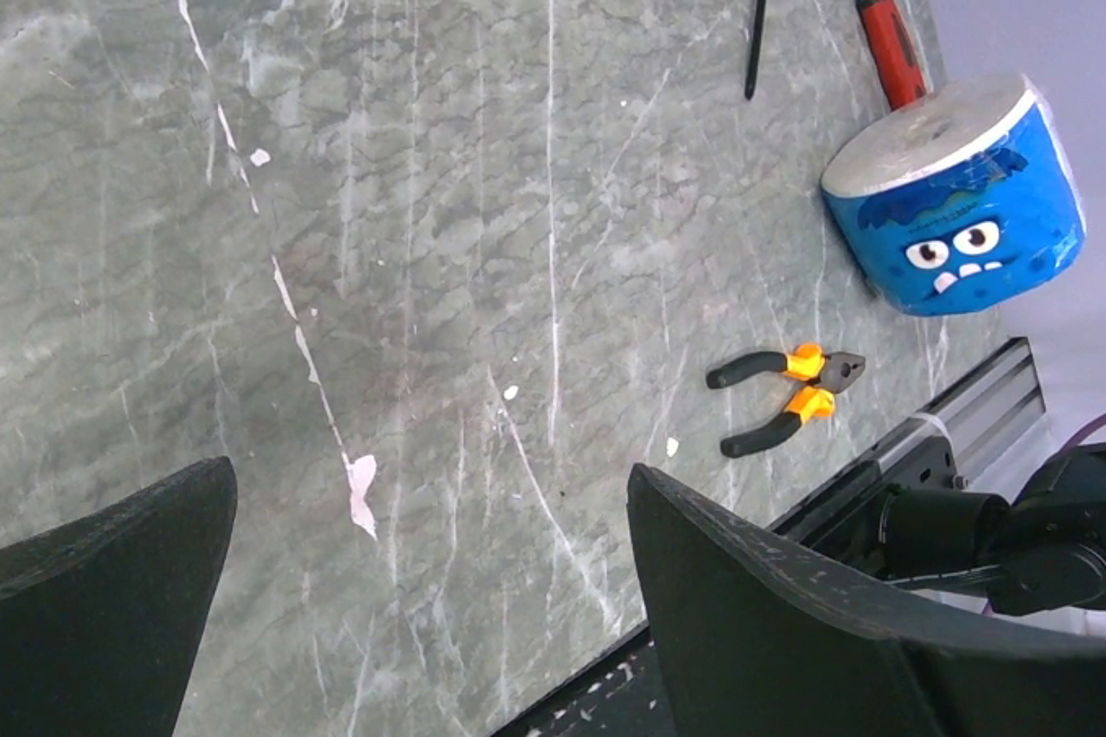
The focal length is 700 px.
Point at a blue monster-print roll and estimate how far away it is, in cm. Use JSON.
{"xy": [949, 191], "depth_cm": 38.7}
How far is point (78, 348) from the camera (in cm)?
22.8
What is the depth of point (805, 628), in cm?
7.5
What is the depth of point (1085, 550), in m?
0.348
